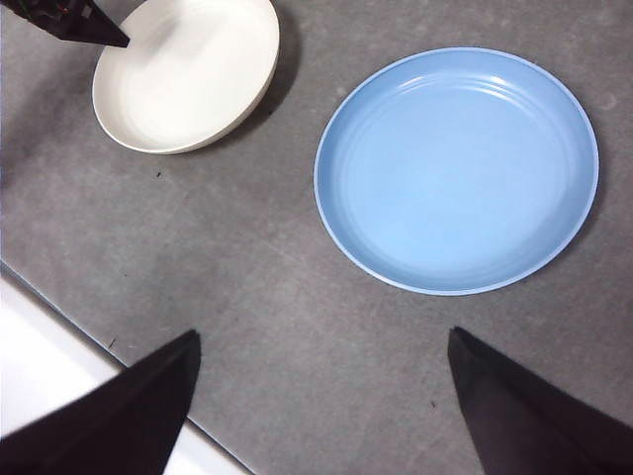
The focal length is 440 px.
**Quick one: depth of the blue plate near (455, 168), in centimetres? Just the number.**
34.7

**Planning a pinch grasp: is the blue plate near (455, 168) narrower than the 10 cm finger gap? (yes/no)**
No.

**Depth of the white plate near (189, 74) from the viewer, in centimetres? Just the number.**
44.3

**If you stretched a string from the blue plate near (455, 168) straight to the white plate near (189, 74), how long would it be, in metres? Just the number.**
0.276

